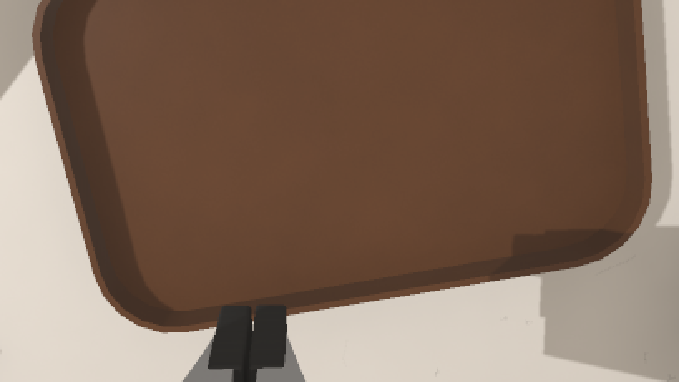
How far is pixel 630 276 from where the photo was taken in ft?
0.845

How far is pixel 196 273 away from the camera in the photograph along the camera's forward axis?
0.243 metres

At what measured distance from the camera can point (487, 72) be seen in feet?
0.753

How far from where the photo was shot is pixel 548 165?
0.240 meters

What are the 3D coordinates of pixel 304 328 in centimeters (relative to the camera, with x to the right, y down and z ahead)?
(-1.3, 5.1, 25.5)

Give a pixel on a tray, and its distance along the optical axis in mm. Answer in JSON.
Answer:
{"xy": [356, 100], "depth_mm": 229}

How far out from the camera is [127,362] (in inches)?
10.02

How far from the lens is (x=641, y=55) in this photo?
0.219 metres

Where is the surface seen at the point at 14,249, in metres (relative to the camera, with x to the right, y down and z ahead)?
(-0.120, 0.022, 0.239)

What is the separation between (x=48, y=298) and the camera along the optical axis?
9.65 inches

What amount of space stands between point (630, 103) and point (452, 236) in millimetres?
73

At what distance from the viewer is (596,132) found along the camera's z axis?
0.238 m
